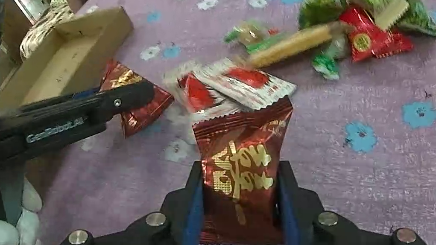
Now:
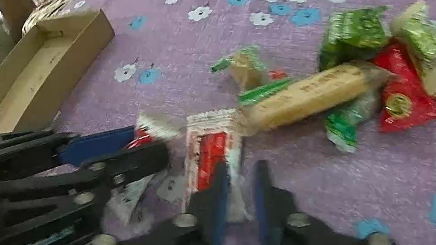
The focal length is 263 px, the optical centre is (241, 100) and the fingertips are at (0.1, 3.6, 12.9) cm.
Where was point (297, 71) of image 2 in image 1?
[286, 31]
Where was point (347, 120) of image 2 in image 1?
[326, 57]
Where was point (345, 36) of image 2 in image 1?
[312, 0]
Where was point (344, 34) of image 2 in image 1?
out of view
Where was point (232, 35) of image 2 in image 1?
[236, 16]
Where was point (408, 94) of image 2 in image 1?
[367, 36]
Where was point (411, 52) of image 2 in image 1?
[365, 6]
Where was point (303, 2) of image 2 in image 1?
out of view
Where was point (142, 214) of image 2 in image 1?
[179, 146]
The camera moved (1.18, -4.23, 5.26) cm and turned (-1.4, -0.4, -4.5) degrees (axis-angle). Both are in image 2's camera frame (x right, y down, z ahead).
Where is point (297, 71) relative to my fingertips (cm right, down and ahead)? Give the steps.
Same point in image 1: (286, 31)
Lens distortion: small
Corrected for the turn = (286, 31) rotated by (1.4, 0.4, 4.5) degrees = (294, 28)
Parallax in y = 28 - 71 = -43 px
Pixels from centre = 28 - 100 = -72 px
Depth = (focal length * move down - pixels from centre * move ahead) / parallax = (263 * (-4.23) - (-72) * 5.26) / (-43) = (-1112.49 - (-378.72)) / (-43) = -733.77 / (-43) = 17.1 cm
Right of the camera = (x - centre x) * depth / focal length = (297 - 241) * 17.1 / 263 = 3.6 cm
Down from the camera = (y - centre y) * depth / focal length = (71 - 100) * 17.1 / 263 = -1.9 cm
From the fingertips = (right, down, depth) - fingertips = (3.6, -1.9, 17.1) - (0.1, 3.6, 12.9) = (3.5, -5.5, 4.2) cm
Between the fingers? no
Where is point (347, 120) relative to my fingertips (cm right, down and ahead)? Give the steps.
Same point in image 1: (326, 57)
Lens distortion: small
Corrected for the turn = (326, 57) rotated by (1.4, 0.4, 4.5) degrees = (332, 57)
Parallax in y = 57 - 120 = -63 px
Pixels from centre = 57 - 100 = -43 px
Depth = (focal length * move down - pixels from centre * move ahead) / parallax = (263 * (-4.23) - (-43) * 5.26) / (-63) = (-1112.49 - (-226.18)) / (-63) = -886.31 / (-63) = 14.1 cm
Right of the camera ~ 6.0 cm
Down from the camera ~ 1.1 cm
From the fingertips = (right, down, depth) - fingertips = (6.0, 1.1, 14.1) - (0.1, 3.6, 12.9) = (5.9, -2.5, 1.2) cm
Between the fingers? no
